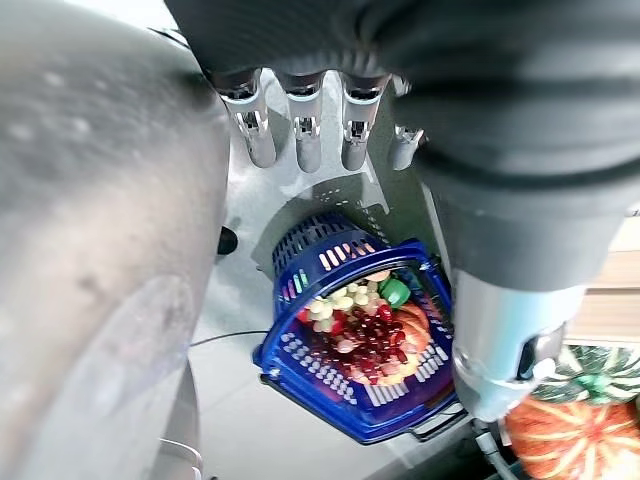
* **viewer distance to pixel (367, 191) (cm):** 83
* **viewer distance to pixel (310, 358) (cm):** 63
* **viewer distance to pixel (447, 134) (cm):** 6
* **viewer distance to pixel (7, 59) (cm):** 7
